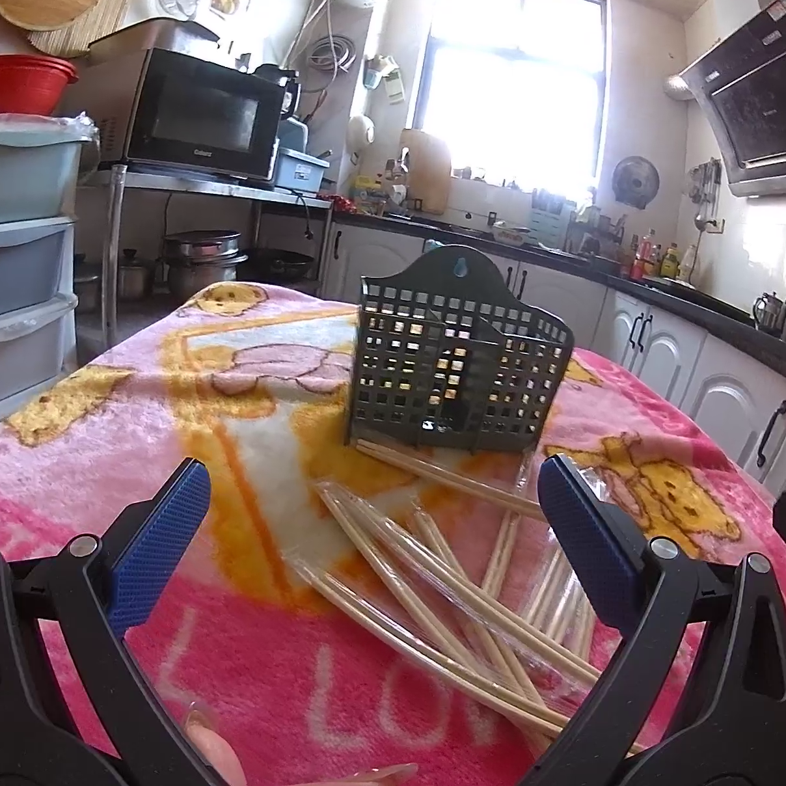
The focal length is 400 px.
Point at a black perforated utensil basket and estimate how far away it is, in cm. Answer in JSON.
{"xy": [457, 365], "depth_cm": 31.5}
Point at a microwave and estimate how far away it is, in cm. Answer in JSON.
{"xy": [164, 109], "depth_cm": 64.3}
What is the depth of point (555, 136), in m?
1.89
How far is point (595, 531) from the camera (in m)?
0.07
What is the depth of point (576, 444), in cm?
36.4
